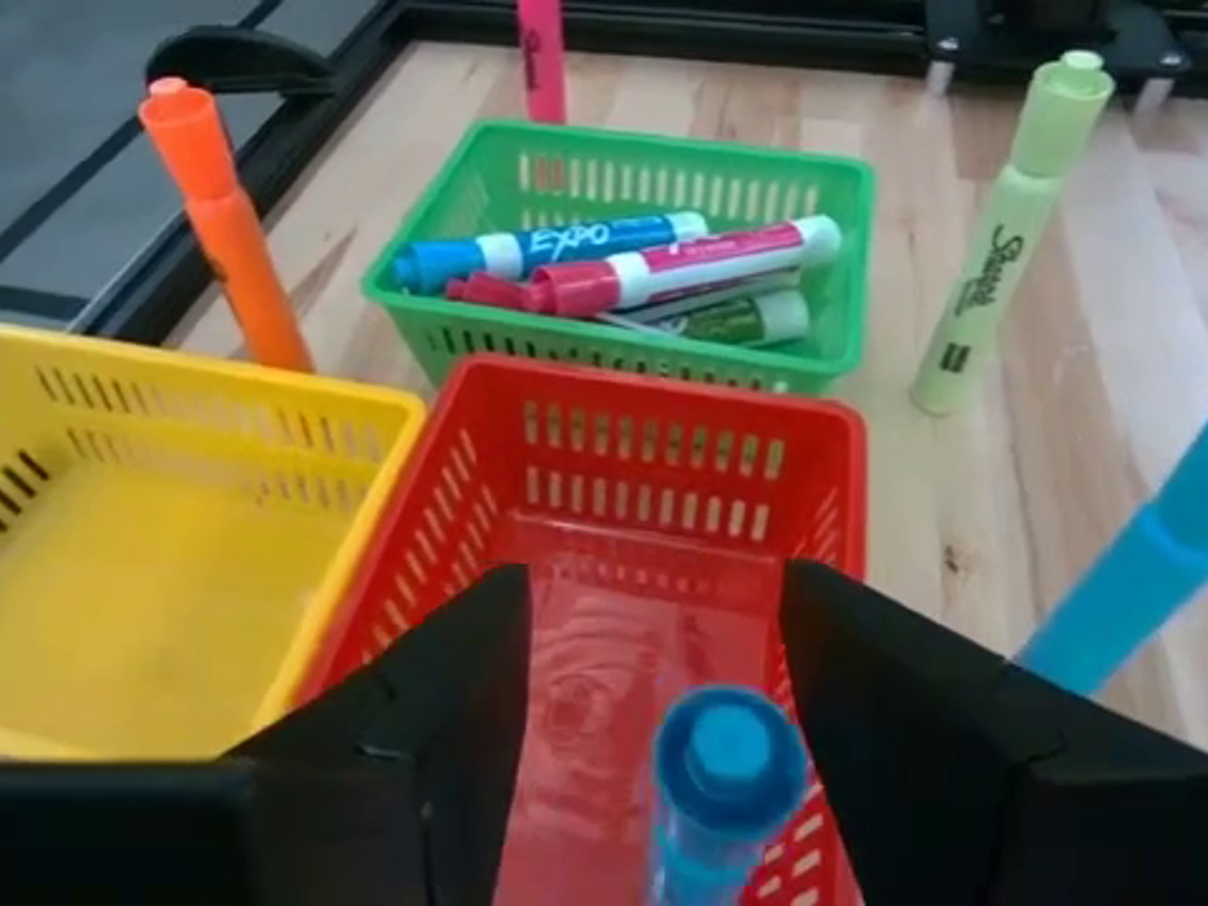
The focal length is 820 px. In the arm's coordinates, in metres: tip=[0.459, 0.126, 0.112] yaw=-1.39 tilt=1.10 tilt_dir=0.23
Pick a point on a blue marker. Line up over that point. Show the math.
Blue marker: pixel (723, 753)
Going straight down, the gripper lands at: (674, 872)
Offset right in the picture ~ 0.006 m
Offset up in the picture ~ -0.021 m, after correcting for the viewing angle (in raw pixels, the point is above the landing spot)
Picture right, in the arm's axes = (cos(yaw), sin(yaw)) = (cos(-1.39), sin(-1.39)) = (0.180, -0.984)
Picture up, in the arm's axes = (-sin(yaw), cos(yaw)) = (0.984, 0.180)
Move = offset right * picture right + offset up * picture up = 0.006 * (0.180, -0.984) + (-0.021) * (0.984, 0.180) = (-0.020, -0.010) m
Target = tip + move = (0.459, 0.126) + (-0.020, -0.010) = (0.439, 0.116) m
Length of the move = sqrt((-0.020)**2 + (-0.010)**2) = 0.022 m
Lined up before the move (within 0.02 m)? 0.022 >= 0.02, so no
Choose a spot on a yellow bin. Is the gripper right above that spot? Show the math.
Yellow bin: pixel (31, 554)
Going straight down, the gripper lands at: (674, 872)
Offset right in the picture ~ -0.196 m
Offset up in the picture ~ 0.091 m
Picture right, in the arm's axes = (cos(yaw), sin(yaw)) = (cos(-1.39), sin(-1.39)) = (0.180, -0.984)
Picture up, in the arm's axes = (-sin(yaw), cos(yaw)) = (0.984, 0.180)
Move = offset right * picture right + offset up * picture up = -0.196 * (0.180, -0.984) + 0.091 * (0.984, 0.180) = (0.054, 0.209) m
Target = tip + move = (0.459, 0.126) + (0.054, 0.209) = (0.513, 0.335) m
Length of the move = sqrt(0.054**2 + 0.209**2) = 0.216 m
Lined up (within 0.02 m)? 0.216 >= 0.02, so no
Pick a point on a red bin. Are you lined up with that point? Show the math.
Red bin: pixel (688, 441)
Going straight down, the gripper lands at: (674, 872)
Offset right in the picture ~ 0.011 m
Offset up in the picture ~ 0.102 m
Picture right, in the arm's axes = (cos(yaw), sin(yaw)) = (cos(-1.39), sin(-1.39)) = (0.180, -0.984)
Picture up, in the arm's axes = (-sin(yaw), cos(yaw)) = (0.984, 0.180)
Move = offset right * picture right + offset up * picture up = 0.011 * (0.180, -0.984) + 0.102 * (0.984, 0.180) = (0.102, 0.008) m
Target = tip + move = (0.459, 0.126) + (0.102, 0.008) = (0.561, 0.134) m
Length of the move = sqrt(0.102**2 + 0.008**2) = 0.102 m
Lined up (within 0.02 m)? 0.102 >= 0.02, so no
